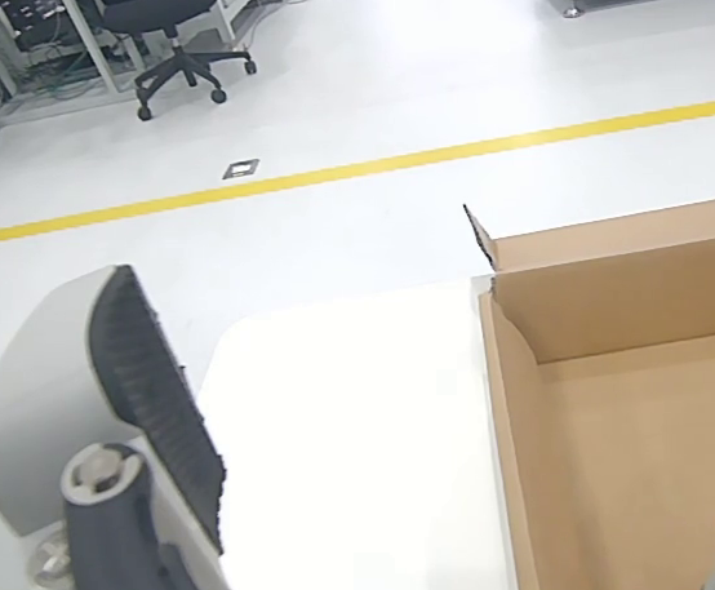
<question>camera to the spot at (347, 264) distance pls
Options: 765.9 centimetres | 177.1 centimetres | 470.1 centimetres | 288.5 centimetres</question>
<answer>177.1 centimetres</answer>
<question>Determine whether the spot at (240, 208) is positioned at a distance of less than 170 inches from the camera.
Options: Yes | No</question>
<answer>Yes</answer>
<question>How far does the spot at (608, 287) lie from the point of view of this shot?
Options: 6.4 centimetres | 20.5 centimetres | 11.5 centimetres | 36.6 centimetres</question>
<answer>36.6 centimetres</answer>
